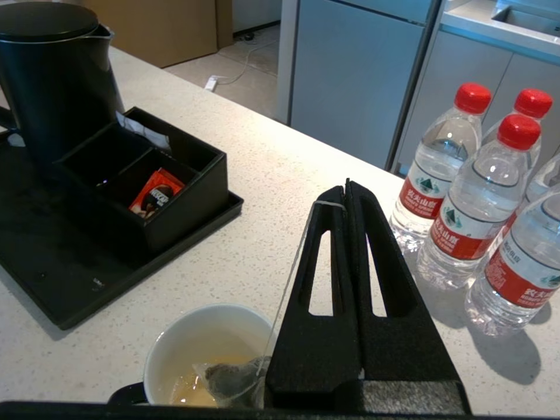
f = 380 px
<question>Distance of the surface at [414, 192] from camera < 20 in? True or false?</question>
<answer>True</answer>
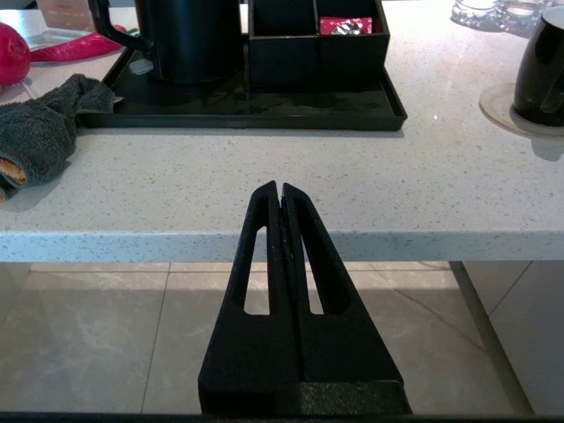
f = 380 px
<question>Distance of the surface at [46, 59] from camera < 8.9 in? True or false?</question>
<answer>False</answer>
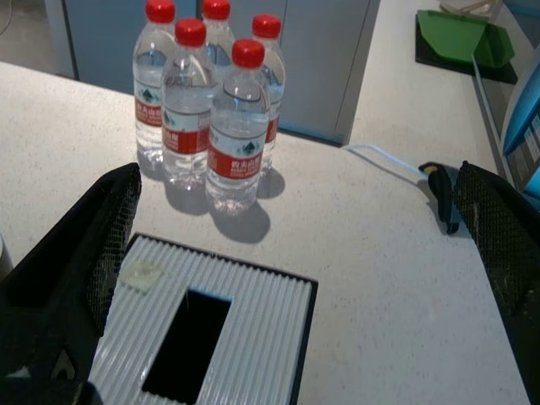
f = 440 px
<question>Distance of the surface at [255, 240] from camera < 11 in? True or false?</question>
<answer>False</answer>
